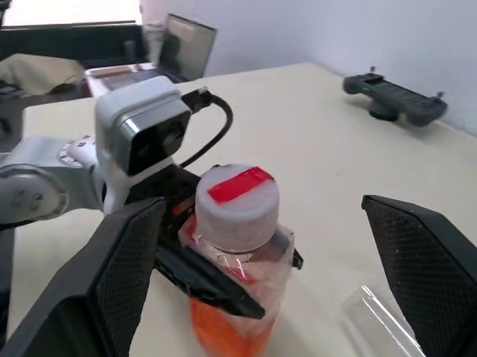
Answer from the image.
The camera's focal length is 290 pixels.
**Looking at the white-and-red cap, how wide is it?
a. 1.8 centimeters b. 3.6 centimeters**
b.

**How far does the camera sit from the white-and-red cap?
a. 12.8 centimeters b. 48.6 centimeters c. 6.5 centimeters d. 24.9 centimeters**
a.

